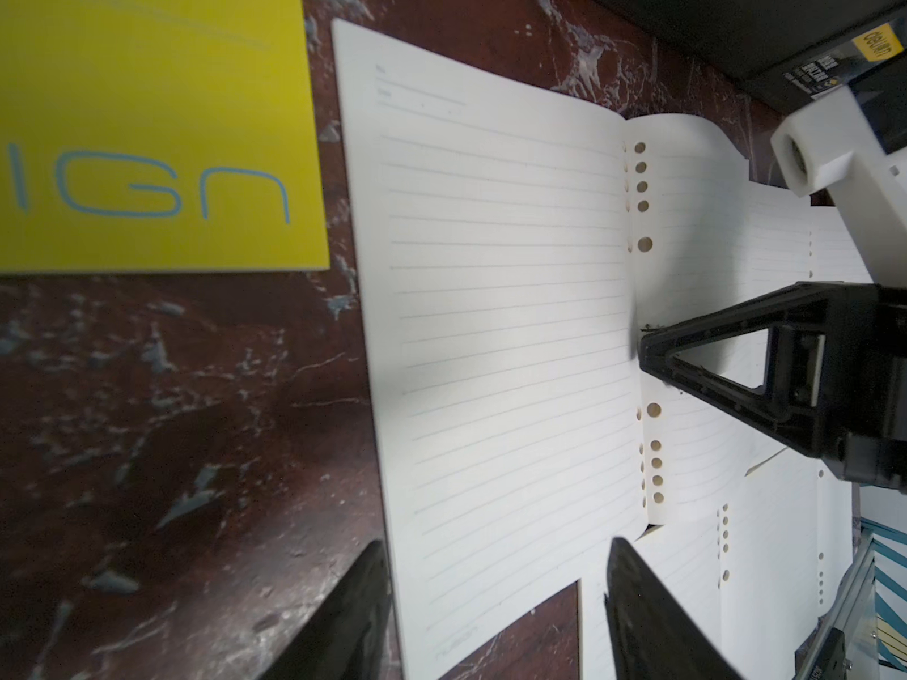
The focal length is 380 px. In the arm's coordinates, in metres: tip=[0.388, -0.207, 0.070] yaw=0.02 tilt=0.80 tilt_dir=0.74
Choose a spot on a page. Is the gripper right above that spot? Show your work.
Page: at (488, 194)
Where the gripper would land: (408, 493)
Error right in the picture ≈ 0.032 m
Error up in the picture ≈ 0.106 m
Picture right, in the arm's axes = (cos(yaw), sin(yaw)) = (cos(0.02), sin(0.02)) = (1.000, 0.020)
Picture up, in the arm's axes = (-sin(yaw), cos(yaw)) = (-0.020, 1.000)
Move = error right * picture right + error up * picture up = 0.032 * (1.000, 0.020) + 0.106 * (-0.020, 1.000) = (0.030, 0.107) m
Target = tip + move = (0.388, -0.207) + (0.030, 0.107) = (0.418, -0.100) m
Distance to move = sqrt(0.030^2 + 0.107^2) = 0.111 m
Lined up (within 0.02 m)? 0.111 >= 0.02, so no
